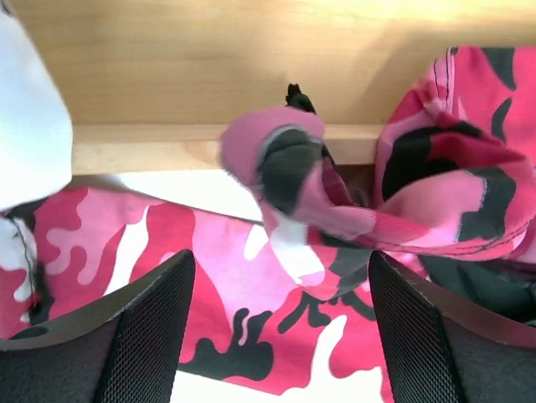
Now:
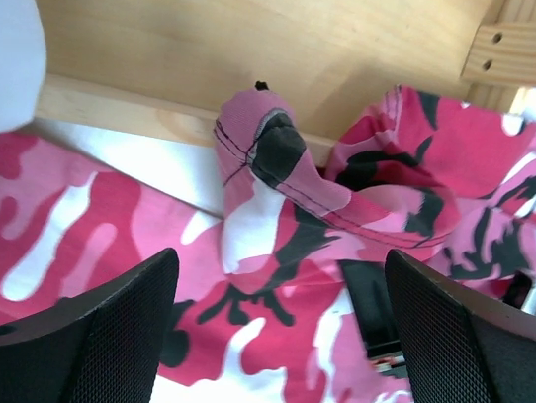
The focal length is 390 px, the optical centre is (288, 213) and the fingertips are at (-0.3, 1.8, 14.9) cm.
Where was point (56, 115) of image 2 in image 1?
[93, 169]
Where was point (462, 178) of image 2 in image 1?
out of view
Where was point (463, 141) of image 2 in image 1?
out of view
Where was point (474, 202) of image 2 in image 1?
out of view
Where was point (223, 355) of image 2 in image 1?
[310, 361]
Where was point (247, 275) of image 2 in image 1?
[314, 287]
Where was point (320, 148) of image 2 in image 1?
[365, 142]
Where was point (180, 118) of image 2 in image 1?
[210, 145]
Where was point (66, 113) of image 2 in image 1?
[101, 165]
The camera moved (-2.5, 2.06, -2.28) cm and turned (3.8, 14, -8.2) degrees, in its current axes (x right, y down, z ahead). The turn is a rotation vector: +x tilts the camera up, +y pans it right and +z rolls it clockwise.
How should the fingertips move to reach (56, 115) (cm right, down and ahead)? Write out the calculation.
Same point in image 1: (93, 169)
Lens distortion: small
With the camera's turn undone = (93, 169) rotated by (-3.8, -14, 8.2) degrees = (-35, 150)
Disparity in x = -35 − 56 = -91 px
Pixels from centre = -35 − 288 = -323 px
Depth = (focal length × move right − pixels from centre × move ahead) ÷ disparity = (390 × (-2.5) − (-323) × (-2.28)) ÷ (-91) = (-975 − 736.44) ÷ (-91) = -1711.44 ÷ (-91) = 18.8 cm
Right of the camera = (x − centre x) × depth ÷ focal length = (56 − 288) × 18.8 ÷ 390 = -11.2 cm
Down from the camera = (y − centre y) × depth ÷ focal length = (115 − 213) × 18.8 ÷ 390 = -4.7 cm
Offset = (right, down, depth) − fingertips = (-11.2, -4.7, 18.8) − (-0.3, 1.8, 14.9) = (-10.9, -6.5, 3.9) cm
Between the fingers? no
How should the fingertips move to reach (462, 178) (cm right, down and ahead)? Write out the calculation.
Same point in image 1: out of view, so can't triangulate
Depth by eye ≈ 31.8 cm
Right of the camera = (x − centre x) × depth ÷ focal length = (462 − 288) × 31.8 ÷ 390 = 14.2 cm
Down from the camera = (y − centre y) × depth ÷ focal length = (178 − 213) × 31.8 ÷ 390 = -2.9 cm
Offset = (right, down, depth) − fingertips = (14.2, -2.9, 31.8) − (-0.3, 1.8, 14.9) = (14.5, -4.7, 16.9) cm
Between the fingers? no
